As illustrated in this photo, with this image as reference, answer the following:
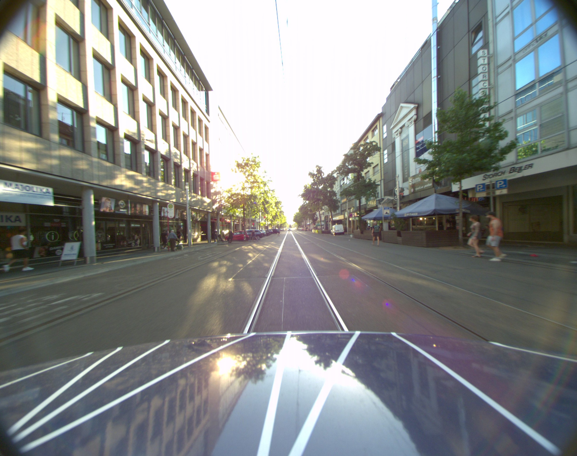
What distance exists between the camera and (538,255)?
8.39 meters

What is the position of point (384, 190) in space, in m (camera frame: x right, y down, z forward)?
(13.08, -5.55, 28.06)

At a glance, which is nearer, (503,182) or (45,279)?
(45,279)

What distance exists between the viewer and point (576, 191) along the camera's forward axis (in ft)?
31.2

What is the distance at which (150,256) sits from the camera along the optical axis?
13.3 metres

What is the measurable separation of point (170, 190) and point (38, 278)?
33.7 ft

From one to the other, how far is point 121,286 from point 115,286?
237 millimetres

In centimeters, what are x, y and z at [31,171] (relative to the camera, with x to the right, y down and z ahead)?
(-970, -219, 760)

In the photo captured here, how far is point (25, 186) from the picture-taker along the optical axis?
9.00 m

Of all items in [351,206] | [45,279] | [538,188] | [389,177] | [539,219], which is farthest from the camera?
[351,206]

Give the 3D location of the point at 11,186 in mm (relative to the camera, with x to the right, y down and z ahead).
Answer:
(-10086, -1593, 7341)

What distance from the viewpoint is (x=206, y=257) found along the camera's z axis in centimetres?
1312

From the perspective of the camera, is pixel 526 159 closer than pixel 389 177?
Yes

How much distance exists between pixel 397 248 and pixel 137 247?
20.7 m

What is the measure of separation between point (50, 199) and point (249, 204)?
17070 mm

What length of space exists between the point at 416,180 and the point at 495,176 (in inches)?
263

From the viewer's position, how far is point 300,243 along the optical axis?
2067 cm

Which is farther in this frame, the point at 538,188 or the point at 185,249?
the point at 185,249

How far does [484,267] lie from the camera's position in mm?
7113

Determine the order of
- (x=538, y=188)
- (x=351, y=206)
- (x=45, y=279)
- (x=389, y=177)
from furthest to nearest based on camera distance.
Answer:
(x=351, y=206)
(x=389, y=177)
(x=538, y=188)
(x=45, y=279)

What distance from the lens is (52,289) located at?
6.46 m

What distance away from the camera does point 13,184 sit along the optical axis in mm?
8609

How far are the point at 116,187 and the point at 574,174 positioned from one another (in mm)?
22320
